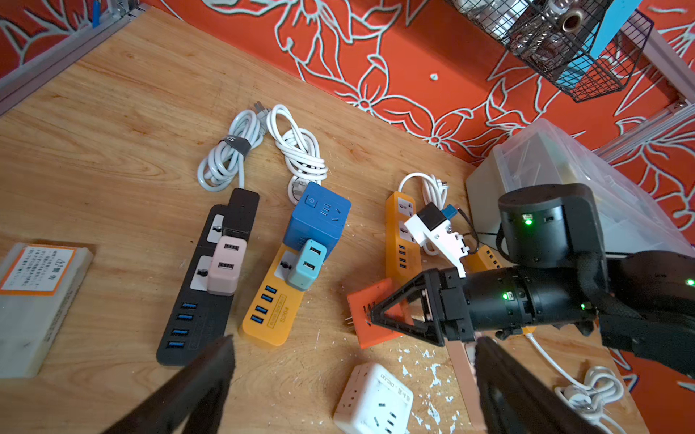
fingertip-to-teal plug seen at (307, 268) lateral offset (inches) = left 1.8
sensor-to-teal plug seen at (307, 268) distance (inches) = 10.1
